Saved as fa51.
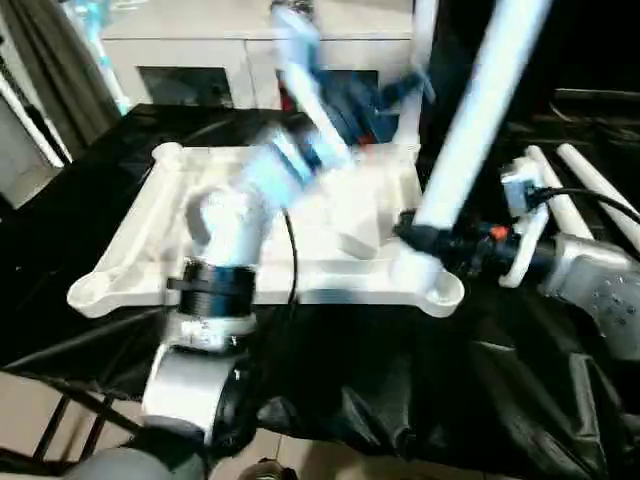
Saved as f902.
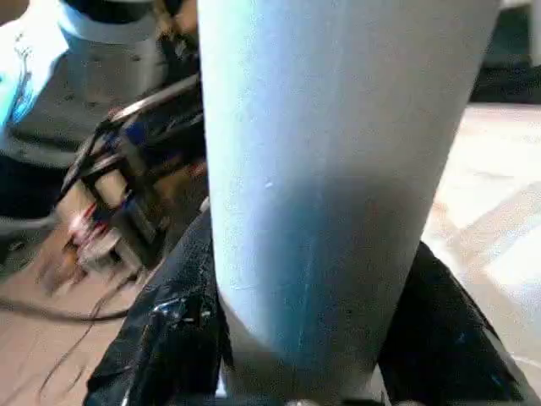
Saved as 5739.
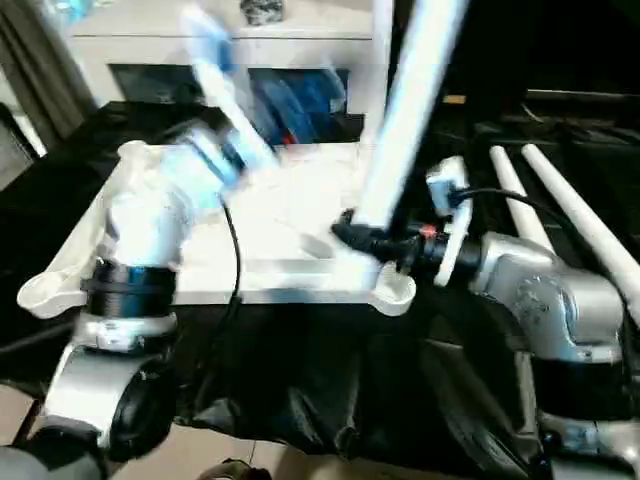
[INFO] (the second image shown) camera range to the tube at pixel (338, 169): 50 mm
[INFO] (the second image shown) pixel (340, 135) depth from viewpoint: 47 mm
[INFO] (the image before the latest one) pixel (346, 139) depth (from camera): 47 mm
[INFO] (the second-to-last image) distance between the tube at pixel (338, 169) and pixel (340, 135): 5 mm
